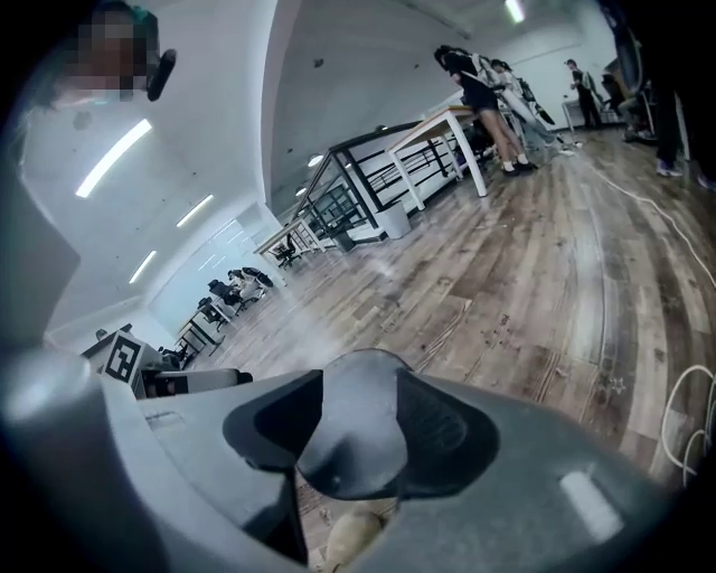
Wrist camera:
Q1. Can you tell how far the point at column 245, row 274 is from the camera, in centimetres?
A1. The depth is 345.7 centimetres.

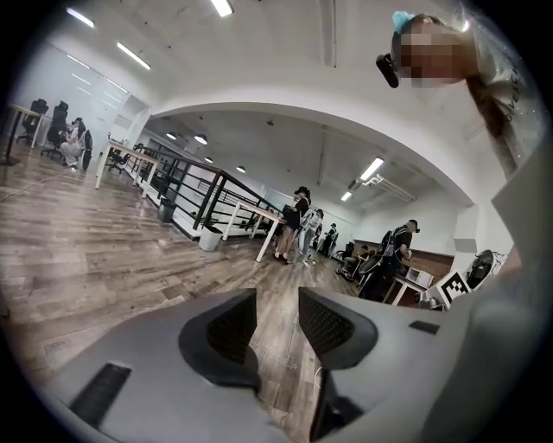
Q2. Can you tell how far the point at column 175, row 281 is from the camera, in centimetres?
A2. The depth is 79.1 centimetres.

